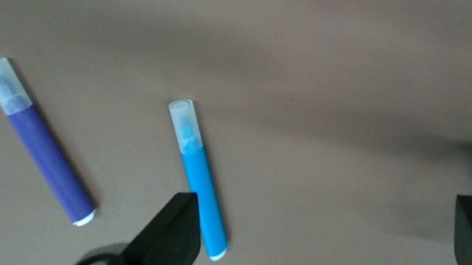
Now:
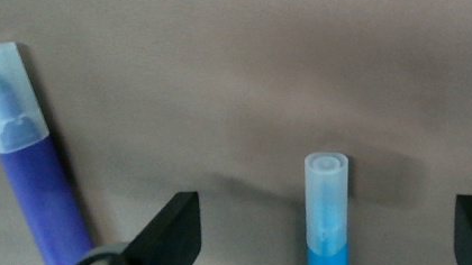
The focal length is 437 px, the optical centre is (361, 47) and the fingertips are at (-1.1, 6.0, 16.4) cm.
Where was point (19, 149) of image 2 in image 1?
[17, 112]
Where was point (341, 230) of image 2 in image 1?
[196, 139]
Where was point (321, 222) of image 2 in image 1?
[183, 136]
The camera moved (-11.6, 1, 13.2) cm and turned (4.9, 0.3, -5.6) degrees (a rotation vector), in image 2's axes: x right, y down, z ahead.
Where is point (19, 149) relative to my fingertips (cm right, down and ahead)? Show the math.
In image 1: (17, 112)
Lens distortion: small
With the camera's turn undone = (17, 112) rotated by (-4.9, -0.3, 5.6) degrees = (2, 116)
Shift in y = 116 - 149 = -33 px
Pixels from centre = 116 - 47 = 69 px
Depth = (focal length * move down - pixels from centre * move ahead) / shift = (437 * 1 - 69 * 13.2) / (-33) = (437 - 910.8) / (-33) = -473.8 / (-33) = 14.4 cm
Right of the camera = (x - centre x) * depth / focal length = (19 - 361) * 14.4 / 437 = -11.3 cm
Down from the camera = (y - centre y) * depth / focal length = (149 - 47) * 14.4 / 437 = 3.4 cm
Offset = (right, down, depth) - fingertips = (-11.3, 3.4, 14.4) - (-1.1, 6.0, 16.4) = (-10.2, -2.6, -2.0) cm
Would closing now pinch that exact spot? no
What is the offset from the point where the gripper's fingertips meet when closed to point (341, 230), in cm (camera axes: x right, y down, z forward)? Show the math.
In image 1: (196, 139)
Lens distortion: small
With the camera's turn undone = (196, 139) rotated by (-4.9, -0.3, 5.6) degrees = (180, 162)
Shift in x = 180 - 341 = -161 px
Pixels from centre = 180 - 361 = -181 px
Depth = (focal length * move right - pixels from centre * move ahead) / shift = (437 * (-11.6) - (-181) * 13.2) / (-161) = (-5069.2 - (-2389.2)) / (-161) = -2680 / (-161) = 16.6 cm
Right of the camera = (x - centre x) * depth / focal length = (341 - 361) * 16.6 / 437 = -0.8 cm
Down from the camera = (y - centre y) * depth / focal length = (230 - 47) * 16.6 / 437 = 7.0 cm
Offset = (right, down, depth) - fingertips = (-0.8, 7.0, 16.6) - (-1.1, 6.0, 16.4) = (0.3, 1.0, 0.2) cm
Would closing now pinch that exact spot? maybe
